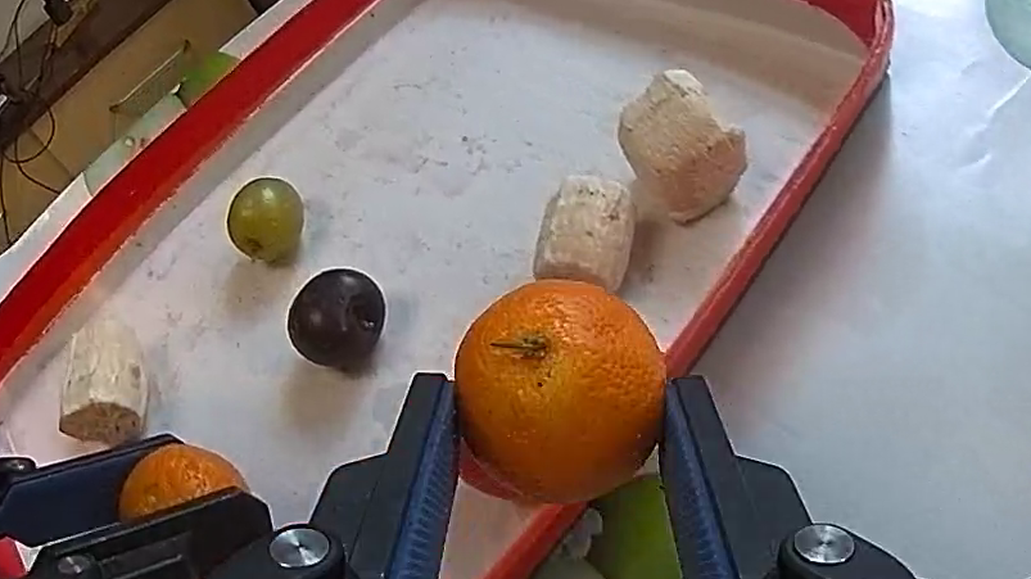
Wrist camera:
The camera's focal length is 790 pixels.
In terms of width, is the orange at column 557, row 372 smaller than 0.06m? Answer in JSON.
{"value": true}
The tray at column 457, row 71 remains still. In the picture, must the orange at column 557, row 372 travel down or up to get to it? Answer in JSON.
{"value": "up"}
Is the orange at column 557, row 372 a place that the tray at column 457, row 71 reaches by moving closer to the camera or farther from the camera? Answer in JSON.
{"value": "closer"}
